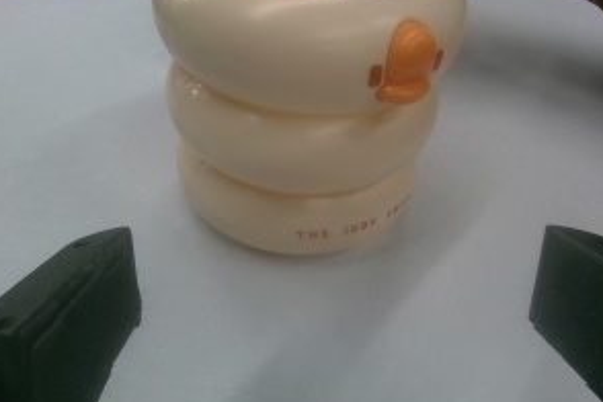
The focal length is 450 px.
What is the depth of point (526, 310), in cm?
17.0
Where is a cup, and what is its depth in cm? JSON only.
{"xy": [308, 105], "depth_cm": 12.3}
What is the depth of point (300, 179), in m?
0.142
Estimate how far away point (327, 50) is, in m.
0.112
